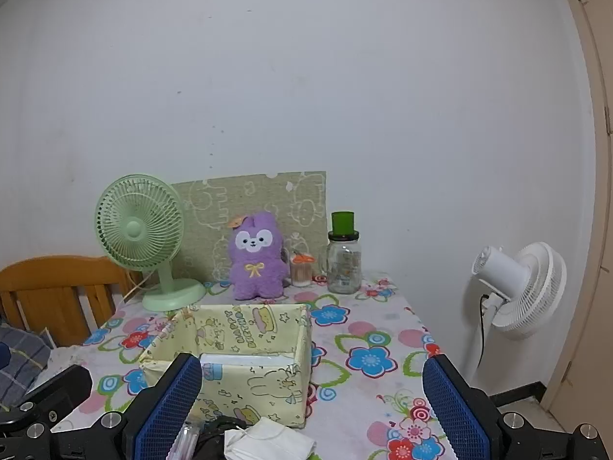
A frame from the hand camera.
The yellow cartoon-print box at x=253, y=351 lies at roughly 45 centimetres from the camera.
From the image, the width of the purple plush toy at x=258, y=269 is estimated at 12 centimetres.
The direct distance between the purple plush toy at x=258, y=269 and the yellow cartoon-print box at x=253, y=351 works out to 26 centimetres.
